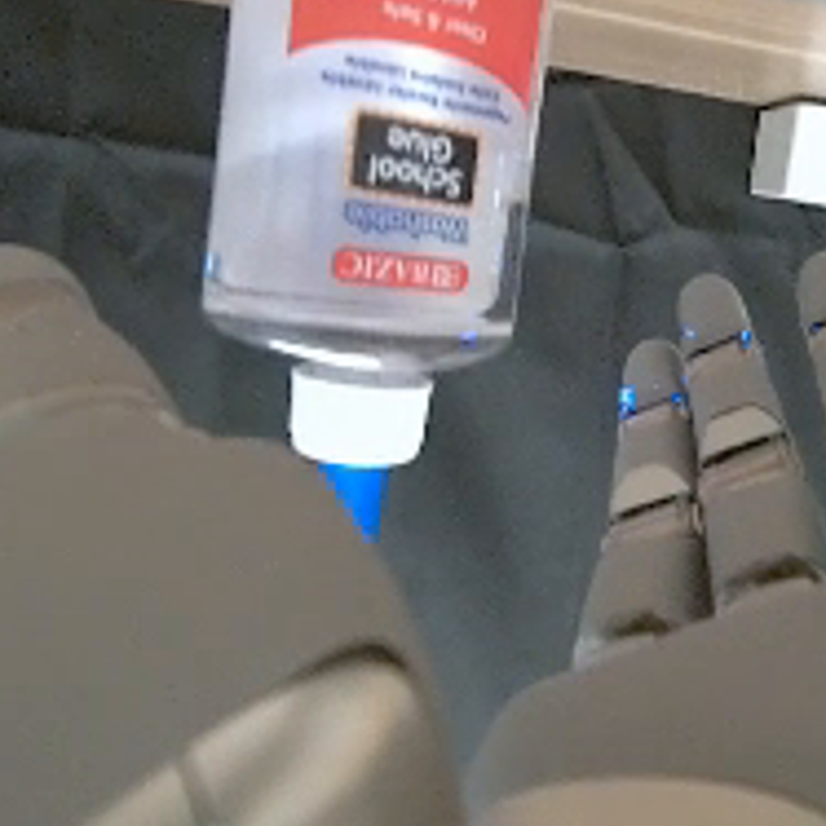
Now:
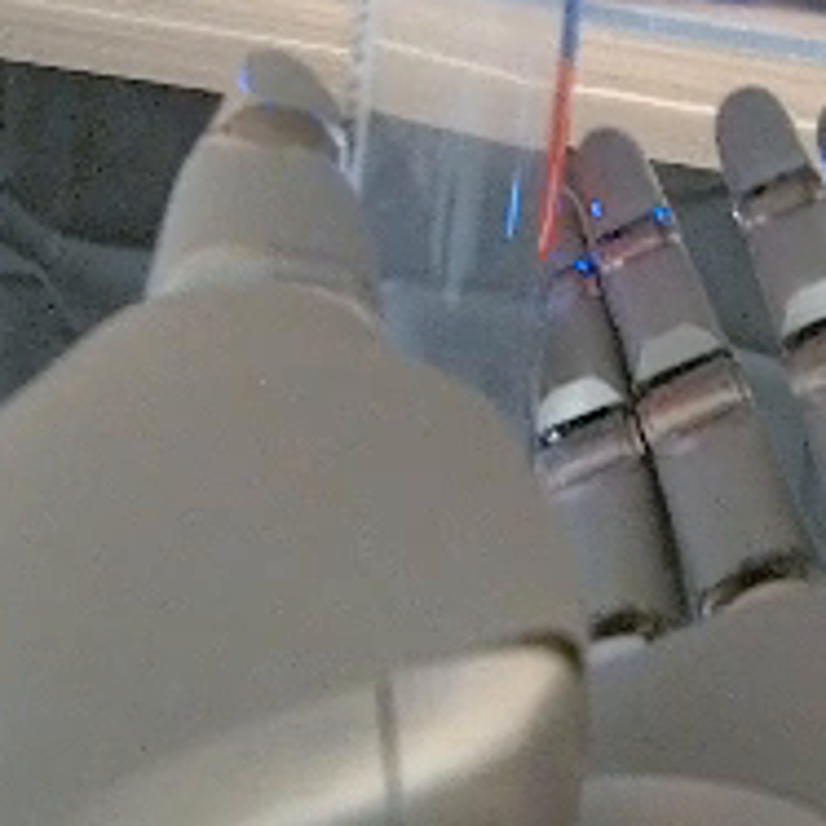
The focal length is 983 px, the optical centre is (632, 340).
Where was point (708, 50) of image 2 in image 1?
out of view
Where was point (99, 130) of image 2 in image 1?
out of view
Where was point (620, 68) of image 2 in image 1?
out of view
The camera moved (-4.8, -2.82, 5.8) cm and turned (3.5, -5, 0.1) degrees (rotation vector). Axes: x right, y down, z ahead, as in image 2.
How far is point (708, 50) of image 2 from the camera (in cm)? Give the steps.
In image 1: out of view, so can't triangulate
Estimated depth ≈ 22.6 cm
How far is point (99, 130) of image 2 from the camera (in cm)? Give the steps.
In image 1: out of view, so can't triangulate
Estimated depth ≈ 46.2 cm
